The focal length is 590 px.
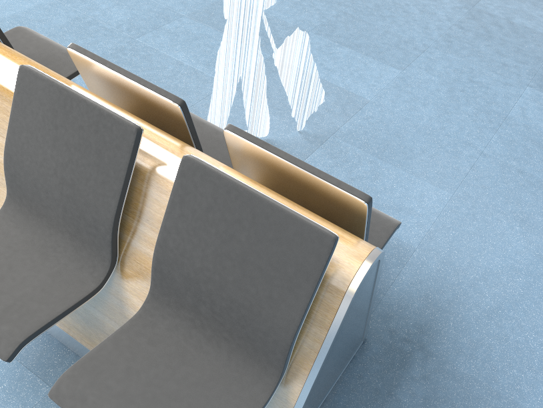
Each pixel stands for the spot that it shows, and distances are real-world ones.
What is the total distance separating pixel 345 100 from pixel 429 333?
1684 mm

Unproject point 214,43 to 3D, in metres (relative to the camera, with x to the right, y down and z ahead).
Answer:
(-0.38, -1.06, 3.91)

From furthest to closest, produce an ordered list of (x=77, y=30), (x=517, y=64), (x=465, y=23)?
(x=465, y=23) → (x=517, y=64) → (x=77, y=30)

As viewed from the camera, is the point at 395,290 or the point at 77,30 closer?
the point at 395,290

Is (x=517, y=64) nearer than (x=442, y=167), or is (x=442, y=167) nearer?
(x=442, y=167)

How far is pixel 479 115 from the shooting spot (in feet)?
12.1

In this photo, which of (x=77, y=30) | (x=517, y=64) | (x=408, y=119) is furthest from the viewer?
(x=517, y=64)

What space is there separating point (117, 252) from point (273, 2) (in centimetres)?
141

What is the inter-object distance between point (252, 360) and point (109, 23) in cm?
294

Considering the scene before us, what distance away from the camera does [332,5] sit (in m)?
4.58

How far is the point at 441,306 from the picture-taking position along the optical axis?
2514 millimetres

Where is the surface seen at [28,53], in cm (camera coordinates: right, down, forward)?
(-115, -71, 280)

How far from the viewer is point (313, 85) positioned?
314 cm

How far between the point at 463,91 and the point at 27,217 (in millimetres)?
2900

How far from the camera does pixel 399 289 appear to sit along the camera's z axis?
2.55 meters

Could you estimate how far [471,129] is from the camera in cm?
356

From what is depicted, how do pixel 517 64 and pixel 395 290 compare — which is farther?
pixel 517 64

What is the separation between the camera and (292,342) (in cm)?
159

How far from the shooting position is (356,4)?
4.66 m

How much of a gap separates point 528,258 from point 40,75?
89.0 inches

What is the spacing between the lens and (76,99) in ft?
5.78

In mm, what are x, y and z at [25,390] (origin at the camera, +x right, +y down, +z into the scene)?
(-831, 632, 2011)

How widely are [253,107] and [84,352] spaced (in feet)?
4.89
